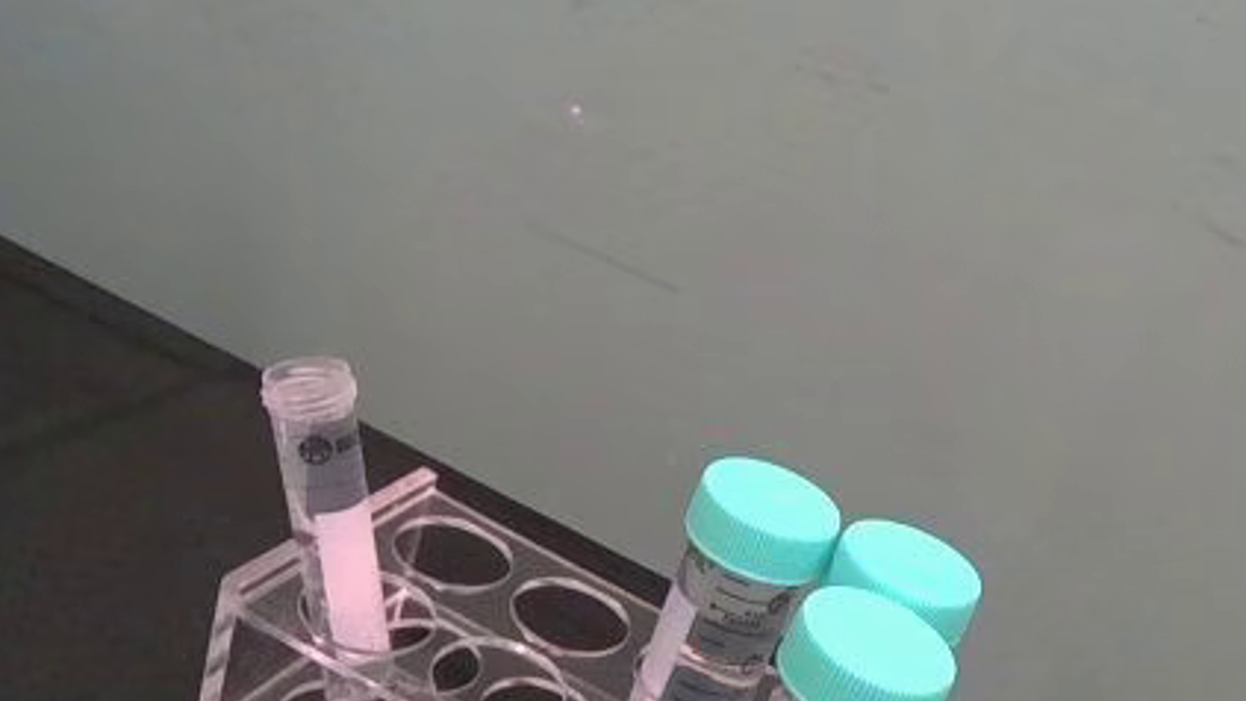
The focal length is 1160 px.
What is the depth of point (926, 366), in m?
0.76
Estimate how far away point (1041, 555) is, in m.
0.78
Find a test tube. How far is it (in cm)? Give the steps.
Pixel: (328, 540)
Edge pixels: (304, 592), (380, 581)
Apparent span = sqrt((380 - 304)**2 + (592 - 581)**2) = 77 px
Real span ~ 1.6 cm
Depth = focal length * real span / apparent span = 1160 * 1.6 / 77 = 24.1 cm
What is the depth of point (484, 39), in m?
0.76
